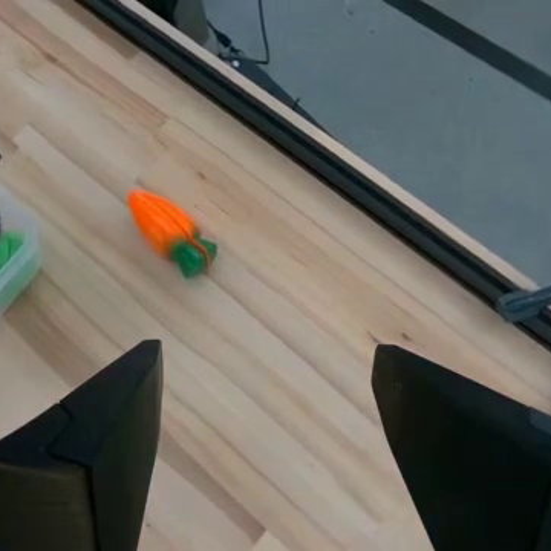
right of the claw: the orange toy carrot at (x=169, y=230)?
No.
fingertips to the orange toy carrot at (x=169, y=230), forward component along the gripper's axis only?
0.297 m.
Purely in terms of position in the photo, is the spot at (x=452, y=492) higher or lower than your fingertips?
Lower.
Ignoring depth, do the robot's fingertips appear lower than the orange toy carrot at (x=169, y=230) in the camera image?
Yes.
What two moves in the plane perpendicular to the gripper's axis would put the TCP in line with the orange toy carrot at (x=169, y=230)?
0.048 m to the left, then 0.049 m down.
